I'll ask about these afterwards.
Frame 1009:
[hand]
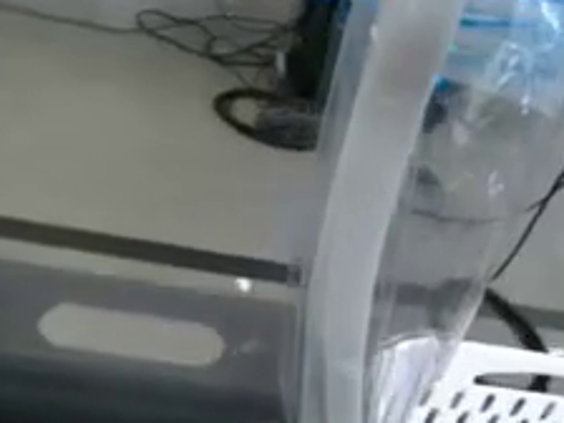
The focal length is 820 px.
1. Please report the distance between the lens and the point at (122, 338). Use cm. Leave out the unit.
26
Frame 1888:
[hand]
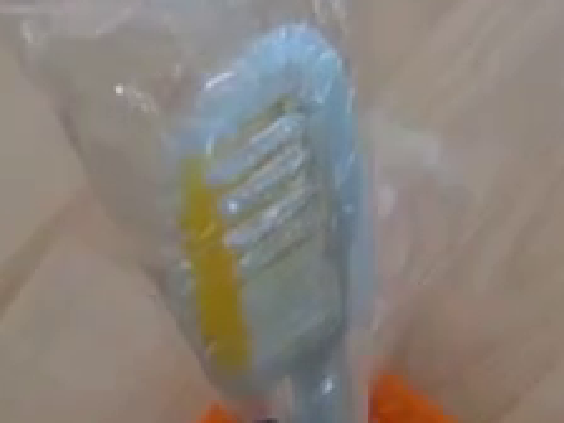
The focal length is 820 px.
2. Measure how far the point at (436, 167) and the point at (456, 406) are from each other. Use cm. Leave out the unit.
7
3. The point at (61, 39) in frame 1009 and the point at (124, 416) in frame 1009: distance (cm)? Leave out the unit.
229
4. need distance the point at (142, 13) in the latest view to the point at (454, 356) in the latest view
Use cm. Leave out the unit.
14
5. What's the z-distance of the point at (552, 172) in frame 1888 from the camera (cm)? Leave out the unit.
25
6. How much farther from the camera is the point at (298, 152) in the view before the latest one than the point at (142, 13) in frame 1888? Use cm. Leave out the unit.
200
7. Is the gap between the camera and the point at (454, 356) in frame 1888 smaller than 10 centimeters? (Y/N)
N.
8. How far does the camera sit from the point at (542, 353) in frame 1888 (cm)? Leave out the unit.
25
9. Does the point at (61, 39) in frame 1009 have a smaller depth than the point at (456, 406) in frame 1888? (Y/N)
N.
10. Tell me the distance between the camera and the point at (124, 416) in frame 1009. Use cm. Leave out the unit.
27
